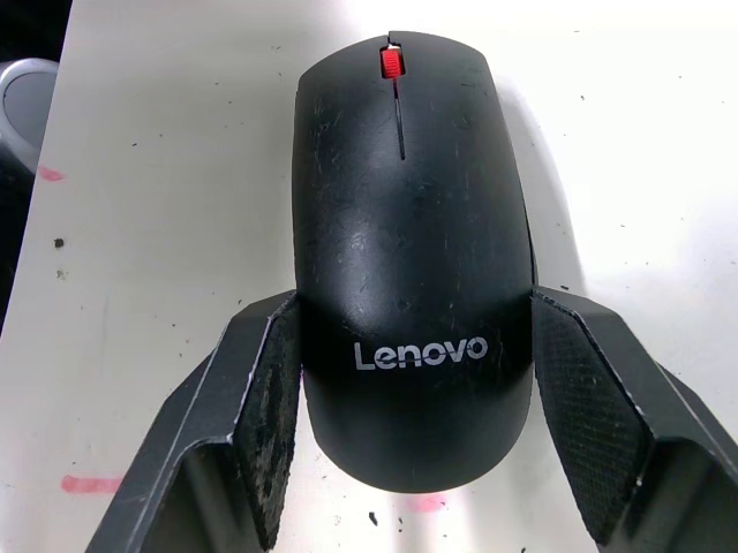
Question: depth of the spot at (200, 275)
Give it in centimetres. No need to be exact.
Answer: 13 centimetres

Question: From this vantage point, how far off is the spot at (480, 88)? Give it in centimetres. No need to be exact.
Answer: 11 centimetres

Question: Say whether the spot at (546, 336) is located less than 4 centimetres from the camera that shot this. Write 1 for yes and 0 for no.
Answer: 0

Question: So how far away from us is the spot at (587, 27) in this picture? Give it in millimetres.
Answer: 147 millimetres

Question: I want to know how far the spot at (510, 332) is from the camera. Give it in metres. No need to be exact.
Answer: 0.09 metres

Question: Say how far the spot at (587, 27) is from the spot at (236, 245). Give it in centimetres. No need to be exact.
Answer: 13 centimetres

